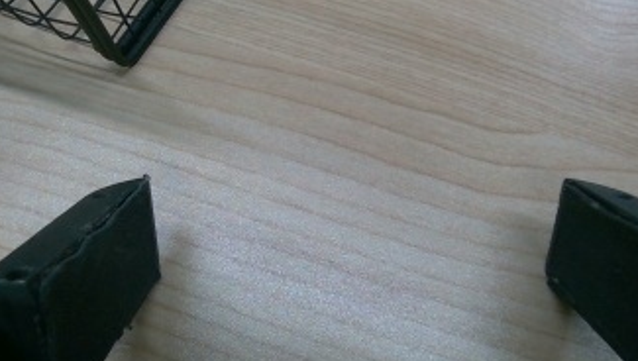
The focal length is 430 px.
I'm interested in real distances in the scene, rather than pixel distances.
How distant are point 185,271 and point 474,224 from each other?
0.068m

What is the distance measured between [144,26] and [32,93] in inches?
1.43

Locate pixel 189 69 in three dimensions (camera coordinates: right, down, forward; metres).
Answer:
(-0.037, -0.032, 0.121)

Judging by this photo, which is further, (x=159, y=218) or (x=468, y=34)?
(x=468, y=34)

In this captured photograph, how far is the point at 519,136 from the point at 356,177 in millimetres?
45

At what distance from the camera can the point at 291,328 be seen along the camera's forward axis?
0.093m

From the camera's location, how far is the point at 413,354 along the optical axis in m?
0.090

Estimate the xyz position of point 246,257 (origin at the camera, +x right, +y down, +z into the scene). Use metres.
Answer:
(-0.017, 0.018, 0.099)

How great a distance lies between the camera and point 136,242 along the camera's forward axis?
7.5cm

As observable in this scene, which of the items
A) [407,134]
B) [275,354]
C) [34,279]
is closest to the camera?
[34,279]

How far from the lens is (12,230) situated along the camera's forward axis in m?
0.101

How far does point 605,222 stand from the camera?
0.230 feet

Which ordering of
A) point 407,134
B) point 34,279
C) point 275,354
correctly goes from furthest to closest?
1. point 407,134
2. point 275,354
3. point 34,279

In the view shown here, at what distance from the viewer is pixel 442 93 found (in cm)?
11.8

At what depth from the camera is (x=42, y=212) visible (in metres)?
0.103

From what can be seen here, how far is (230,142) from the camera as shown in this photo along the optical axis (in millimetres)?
111

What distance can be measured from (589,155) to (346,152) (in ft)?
0.207

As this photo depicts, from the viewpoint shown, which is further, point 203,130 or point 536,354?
point 203,130

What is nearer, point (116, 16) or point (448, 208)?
point (448, 208)

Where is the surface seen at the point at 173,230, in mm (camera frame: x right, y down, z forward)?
(-35, 12, 101)

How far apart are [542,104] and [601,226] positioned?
0.056 m

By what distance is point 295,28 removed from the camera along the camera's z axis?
5.03 inches

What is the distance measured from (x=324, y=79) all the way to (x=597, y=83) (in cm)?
7.7
